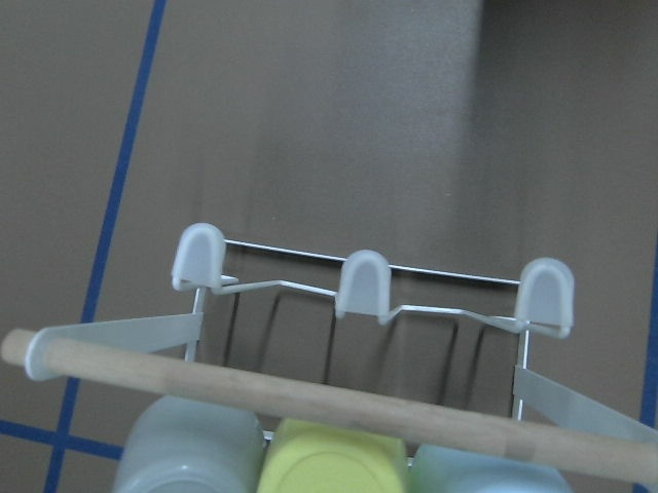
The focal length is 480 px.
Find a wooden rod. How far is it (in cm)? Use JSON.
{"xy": [599, 456], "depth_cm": 15.5}
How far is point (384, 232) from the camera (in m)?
0.346
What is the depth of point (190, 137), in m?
0.368
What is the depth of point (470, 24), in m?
0.359
